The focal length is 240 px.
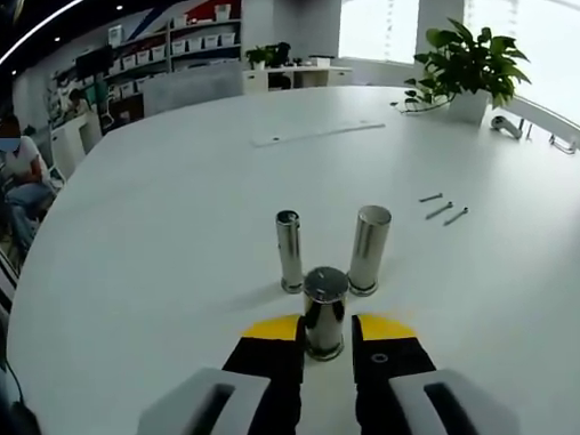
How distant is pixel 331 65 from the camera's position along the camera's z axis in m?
3.605

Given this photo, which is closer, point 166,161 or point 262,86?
point 166,161

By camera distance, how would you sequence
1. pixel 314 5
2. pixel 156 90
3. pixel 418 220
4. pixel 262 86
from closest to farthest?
pixel 418 220 < pixel 156 90 < pixel 262 86 < pixel 314 5

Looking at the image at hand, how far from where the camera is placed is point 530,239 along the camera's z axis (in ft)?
0.582

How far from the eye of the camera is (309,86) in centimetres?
327.1

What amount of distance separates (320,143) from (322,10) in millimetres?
4824

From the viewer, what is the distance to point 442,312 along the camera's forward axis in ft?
0.457

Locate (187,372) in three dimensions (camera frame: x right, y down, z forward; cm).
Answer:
(-6.8, 9.7, 12.0)

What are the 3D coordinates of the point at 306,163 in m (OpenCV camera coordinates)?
(0.022, -0.075, 0.331)

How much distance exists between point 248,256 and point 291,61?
4.153 meters

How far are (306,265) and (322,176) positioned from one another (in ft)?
0.483

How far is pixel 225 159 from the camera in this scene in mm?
360

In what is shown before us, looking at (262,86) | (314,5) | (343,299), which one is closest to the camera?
(343,299)

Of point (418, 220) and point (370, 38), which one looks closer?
point (418, 220)

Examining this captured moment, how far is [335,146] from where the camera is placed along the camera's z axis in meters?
0.382

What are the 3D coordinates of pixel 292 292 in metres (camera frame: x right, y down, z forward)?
(0.001, 0.054, 0.169)

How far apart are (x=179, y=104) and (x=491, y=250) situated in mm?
1030

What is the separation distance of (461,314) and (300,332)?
0.420 feet

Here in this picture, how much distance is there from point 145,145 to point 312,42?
489.4 centimetres

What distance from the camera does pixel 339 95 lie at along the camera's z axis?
2.620ft

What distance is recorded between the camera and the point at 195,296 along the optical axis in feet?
0.554

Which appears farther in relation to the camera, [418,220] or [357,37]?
[357,37]

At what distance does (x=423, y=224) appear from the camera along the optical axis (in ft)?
0.713
